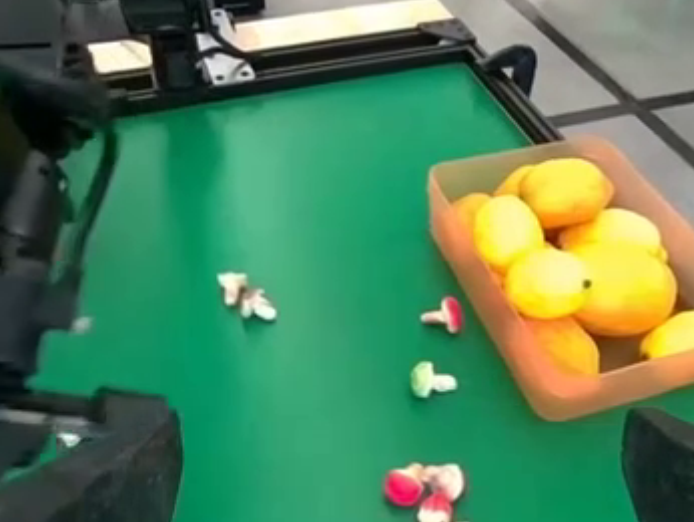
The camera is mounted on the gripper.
Q1. Set the gripper width for the yellow oval fruit at (548, 282): how wide is it?
(A) 1.1 inches (B) 4.9 inches (C) 2.3 inches (D) 10.5 inches
A1. C

Q2. In this picture, how far from the camera is the yellow oval fruit at (548, 282)?
(A) 18.7 inches (B) 33.9 inches
A2. A

